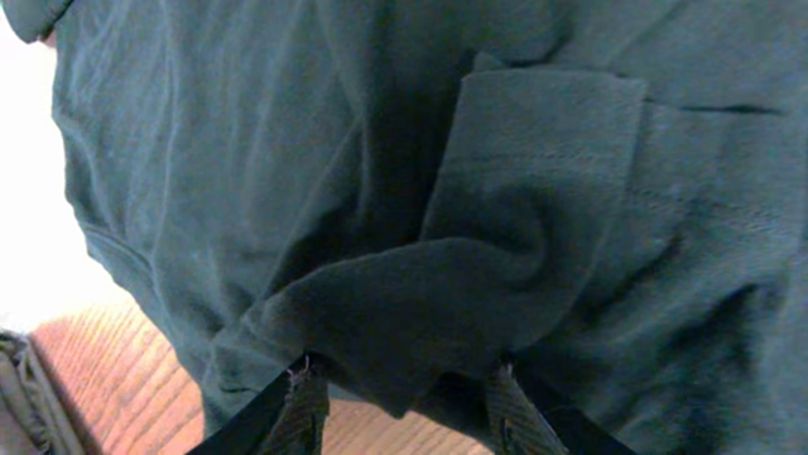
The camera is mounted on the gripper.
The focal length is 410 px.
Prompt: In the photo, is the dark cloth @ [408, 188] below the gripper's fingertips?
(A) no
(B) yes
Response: A

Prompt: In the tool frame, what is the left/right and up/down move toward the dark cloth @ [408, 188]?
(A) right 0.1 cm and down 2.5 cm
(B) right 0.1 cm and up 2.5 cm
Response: B

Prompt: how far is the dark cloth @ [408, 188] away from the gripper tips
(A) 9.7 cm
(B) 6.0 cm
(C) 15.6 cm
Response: B

